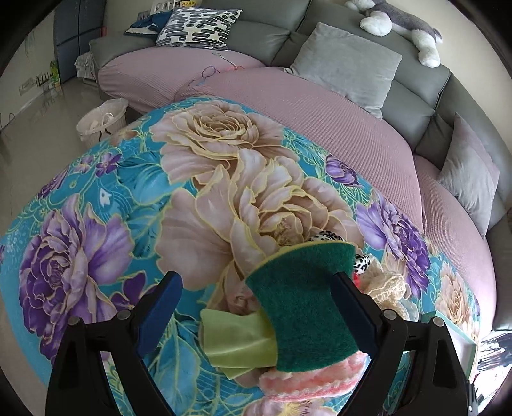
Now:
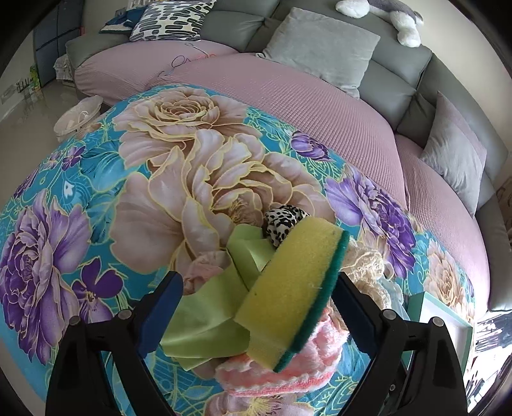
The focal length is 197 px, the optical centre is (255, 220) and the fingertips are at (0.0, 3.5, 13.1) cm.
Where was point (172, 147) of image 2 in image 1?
[216, 165]
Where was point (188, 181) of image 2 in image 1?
[234, 202]
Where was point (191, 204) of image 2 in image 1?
[239, 225]
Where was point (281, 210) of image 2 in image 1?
[323, 236]
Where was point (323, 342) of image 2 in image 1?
[353, 353]
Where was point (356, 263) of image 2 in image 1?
[385, 286]
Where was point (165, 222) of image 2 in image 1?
[213, 242]
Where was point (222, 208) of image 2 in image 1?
[268, 231]
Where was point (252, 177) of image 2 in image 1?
[293, 201]
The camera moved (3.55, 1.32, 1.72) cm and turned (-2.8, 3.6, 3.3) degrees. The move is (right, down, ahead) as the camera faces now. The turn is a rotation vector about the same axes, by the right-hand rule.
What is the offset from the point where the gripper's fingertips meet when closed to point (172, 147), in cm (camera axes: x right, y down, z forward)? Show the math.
Same point in image 1: (216, 165)
Lens distortion: too large to triangulate
Depth ≈ 22.3 cm
Right of the camera ≈ -10.6 cm
Down from the camera ≈ -9.4 cm
Offset = (right, down, depth) - fingertips = (-10.6, -9.4, 22.3) - (0.0, 3.5, 13.1) = (-10.6, -12.9, 9.2) cm
Between the fingers? no
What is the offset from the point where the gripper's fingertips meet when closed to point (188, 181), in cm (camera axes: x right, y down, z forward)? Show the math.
Same point in image 1: (234, 202)
Lens distortion: too large to triangulate
Depth ≈ 20.7 cm
Right of the camera ≈ -7.5 cm
Down from the camera ≈ -4.3 cm
Offset = (right, down, depth) - fingertips = (-7.5, -4.3, 20.7) - (0.0, 3.5, 13.1) = (-7.5, -7.8, 7.6) cm
Between the fingers? no
